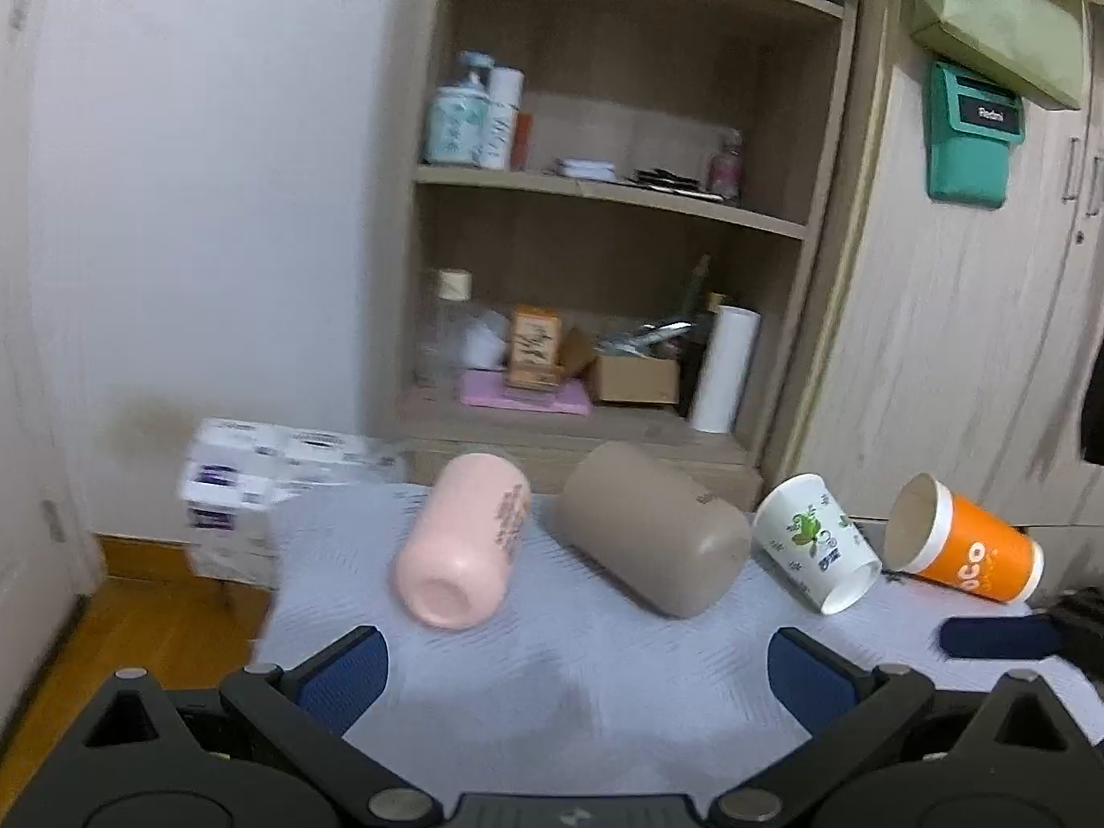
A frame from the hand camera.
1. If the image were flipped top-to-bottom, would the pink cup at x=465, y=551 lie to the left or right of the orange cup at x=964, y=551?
Left.
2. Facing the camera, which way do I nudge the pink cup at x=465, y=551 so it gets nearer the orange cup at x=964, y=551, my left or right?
Left.
